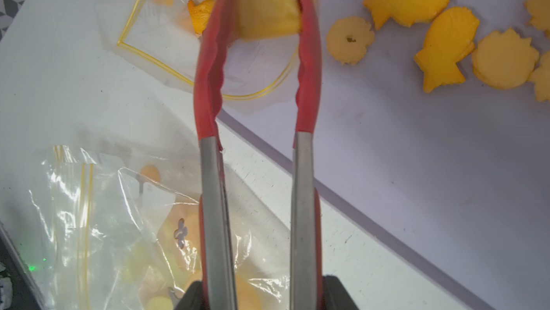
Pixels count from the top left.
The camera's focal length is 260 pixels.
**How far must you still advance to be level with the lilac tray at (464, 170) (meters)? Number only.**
0.110

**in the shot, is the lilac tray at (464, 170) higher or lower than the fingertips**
higher

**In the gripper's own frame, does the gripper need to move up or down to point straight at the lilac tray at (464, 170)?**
down

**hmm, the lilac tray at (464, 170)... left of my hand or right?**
right

